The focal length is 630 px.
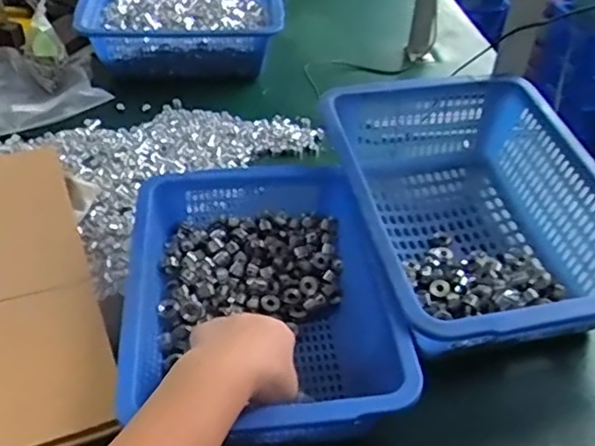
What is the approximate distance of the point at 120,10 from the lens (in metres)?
1.056

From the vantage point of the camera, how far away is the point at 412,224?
751 millimetres

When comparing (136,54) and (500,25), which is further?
(500,25)

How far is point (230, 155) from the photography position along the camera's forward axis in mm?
837

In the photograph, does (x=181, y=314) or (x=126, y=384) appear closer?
(x=126, y=384)

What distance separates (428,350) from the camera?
0.598m

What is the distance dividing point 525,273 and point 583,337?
0.087m

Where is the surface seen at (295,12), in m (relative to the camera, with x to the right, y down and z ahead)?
(-0.004, -0.462, 1.386)

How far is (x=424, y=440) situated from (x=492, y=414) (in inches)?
2.83

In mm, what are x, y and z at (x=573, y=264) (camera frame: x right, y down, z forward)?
(295, 45, 666)

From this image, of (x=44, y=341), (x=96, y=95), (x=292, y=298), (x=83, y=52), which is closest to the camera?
(x=44, y=341)

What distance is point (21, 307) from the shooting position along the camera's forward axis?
56.3 cm

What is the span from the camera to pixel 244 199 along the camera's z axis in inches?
27.24

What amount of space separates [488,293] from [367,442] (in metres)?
0.188

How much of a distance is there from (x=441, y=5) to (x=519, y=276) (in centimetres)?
73.1

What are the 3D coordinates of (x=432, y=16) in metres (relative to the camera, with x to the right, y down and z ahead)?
(0.266, -0.407, 1.233)

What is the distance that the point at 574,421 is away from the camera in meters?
0.570

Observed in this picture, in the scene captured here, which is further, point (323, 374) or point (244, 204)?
point (244, 204)

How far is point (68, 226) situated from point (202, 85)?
41.3cm

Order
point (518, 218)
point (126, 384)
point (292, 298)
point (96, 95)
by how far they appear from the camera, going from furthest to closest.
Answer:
point (96, 95) → point (518, 218) → point (292, 298) → point (126, 384)

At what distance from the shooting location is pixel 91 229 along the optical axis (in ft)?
2.308

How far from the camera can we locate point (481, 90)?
2.454ft

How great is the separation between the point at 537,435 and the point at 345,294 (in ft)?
0.719
